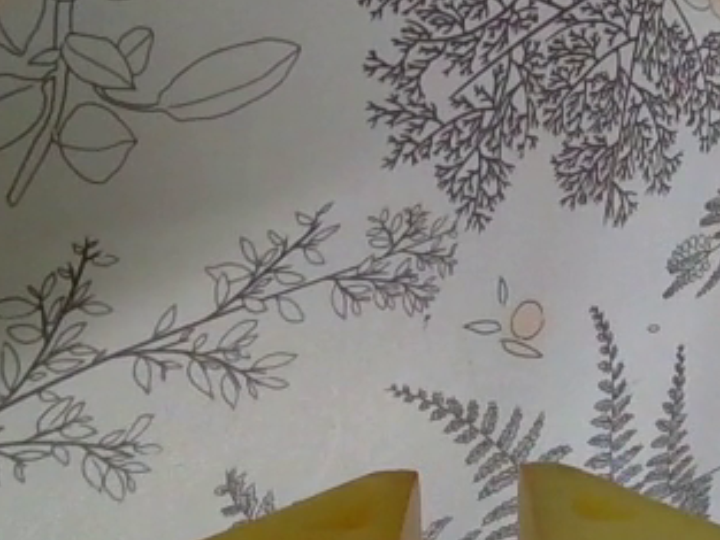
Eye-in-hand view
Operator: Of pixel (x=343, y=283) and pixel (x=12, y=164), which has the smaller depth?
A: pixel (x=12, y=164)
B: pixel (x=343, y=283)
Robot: A: pixel (x=12, y=164)
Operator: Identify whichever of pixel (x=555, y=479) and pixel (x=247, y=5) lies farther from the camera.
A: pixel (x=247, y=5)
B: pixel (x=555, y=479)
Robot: A: pixel (x=247, y=5)
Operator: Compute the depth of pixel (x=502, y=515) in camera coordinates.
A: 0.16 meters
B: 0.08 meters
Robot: A: 0.16 meters
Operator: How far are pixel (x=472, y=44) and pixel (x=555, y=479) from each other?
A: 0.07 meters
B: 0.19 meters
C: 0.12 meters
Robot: A: 0.07 meters
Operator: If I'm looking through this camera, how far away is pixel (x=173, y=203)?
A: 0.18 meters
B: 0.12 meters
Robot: B: 0.12 meters
